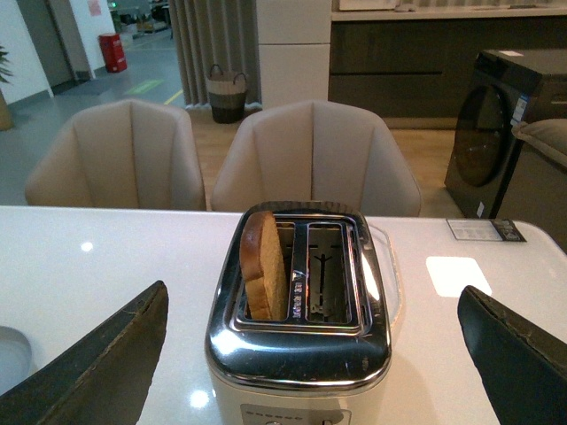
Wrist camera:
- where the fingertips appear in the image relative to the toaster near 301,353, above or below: above
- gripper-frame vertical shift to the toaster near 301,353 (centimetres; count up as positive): -15.7
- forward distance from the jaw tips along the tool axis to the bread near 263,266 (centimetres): 17.2
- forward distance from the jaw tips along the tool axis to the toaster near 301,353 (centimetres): 10.5
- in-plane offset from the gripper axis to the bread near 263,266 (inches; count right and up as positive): -1.0, -4.9
